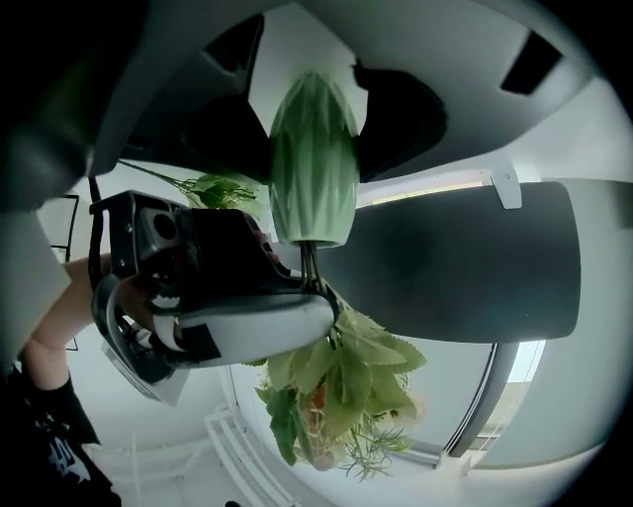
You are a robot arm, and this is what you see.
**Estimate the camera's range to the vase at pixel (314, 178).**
~6.2cm

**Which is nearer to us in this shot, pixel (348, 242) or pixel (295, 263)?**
pixel (348, 242)

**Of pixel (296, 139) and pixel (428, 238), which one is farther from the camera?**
pixel (428, 238)

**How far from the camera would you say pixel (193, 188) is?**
~16.8cm

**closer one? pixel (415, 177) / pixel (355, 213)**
pixel (415, 177)

